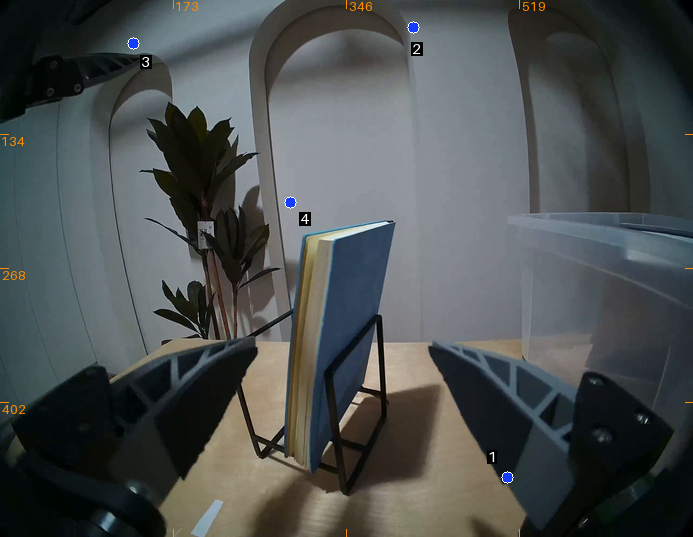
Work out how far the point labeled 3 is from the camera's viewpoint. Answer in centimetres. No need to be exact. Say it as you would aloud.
One hundred twenty-five centimetres
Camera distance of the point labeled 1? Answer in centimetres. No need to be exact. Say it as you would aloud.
Six centimetres
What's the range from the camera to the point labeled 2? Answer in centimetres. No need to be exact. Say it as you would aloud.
One hundred five centimetres
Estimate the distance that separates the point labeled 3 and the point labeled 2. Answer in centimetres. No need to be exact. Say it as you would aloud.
One hundred seventy-five centimetres
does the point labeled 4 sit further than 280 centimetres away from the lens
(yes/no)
No
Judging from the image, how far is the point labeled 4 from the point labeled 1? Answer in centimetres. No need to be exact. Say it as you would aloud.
One hundred fifty-four centimetres
